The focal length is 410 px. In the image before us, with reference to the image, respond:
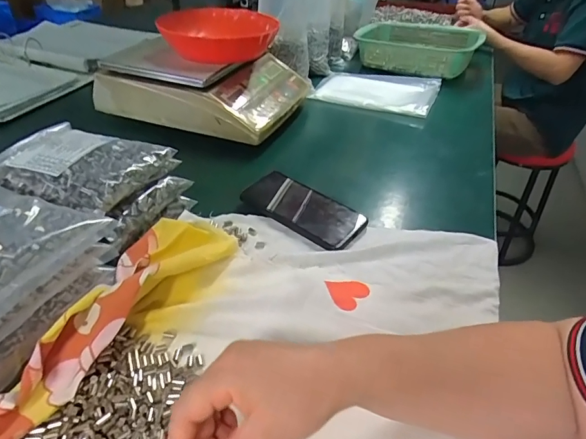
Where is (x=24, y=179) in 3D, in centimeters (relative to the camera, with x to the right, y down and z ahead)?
(-27.5, -4.1, 42.1)

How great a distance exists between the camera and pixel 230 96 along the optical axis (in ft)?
2.22

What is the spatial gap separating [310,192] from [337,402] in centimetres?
33.9

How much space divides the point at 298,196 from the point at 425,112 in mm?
385

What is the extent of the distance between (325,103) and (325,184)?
0.30 metres

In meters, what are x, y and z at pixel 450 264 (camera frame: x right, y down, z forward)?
(0.182, 0.052, 0.473)

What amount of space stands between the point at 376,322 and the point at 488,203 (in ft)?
0.97

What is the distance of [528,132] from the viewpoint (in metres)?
1.27

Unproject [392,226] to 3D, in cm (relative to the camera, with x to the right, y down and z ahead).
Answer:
(12.9, 0.9, 53.0)

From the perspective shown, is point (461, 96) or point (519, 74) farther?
point (519, 74)

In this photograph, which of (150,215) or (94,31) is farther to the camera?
(94,31)

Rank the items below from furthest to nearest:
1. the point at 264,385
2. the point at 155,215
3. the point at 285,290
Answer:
1. the point at 155,215
2. the point at 285,290
3. the point at 264,385

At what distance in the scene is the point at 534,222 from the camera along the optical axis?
1598mm

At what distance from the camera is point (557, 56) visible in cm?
106.3

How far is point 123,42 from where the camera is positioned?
3.638 feet

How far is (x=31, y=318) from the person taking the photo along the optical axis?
34.6cm

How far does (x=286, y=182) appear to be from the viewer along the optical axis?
0.57m

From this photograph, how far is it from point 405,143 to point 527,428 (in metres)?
0.53

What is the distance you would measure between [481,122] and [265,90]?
43.8 cm

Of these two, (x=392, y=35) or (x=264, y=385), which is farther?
(x=392, y=35)

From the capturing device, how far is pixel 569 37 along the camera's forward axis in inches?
40.34

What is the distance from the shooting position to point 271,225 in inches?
20.51

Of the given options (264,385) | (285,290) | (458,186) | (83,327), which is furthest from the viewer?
(458,186)
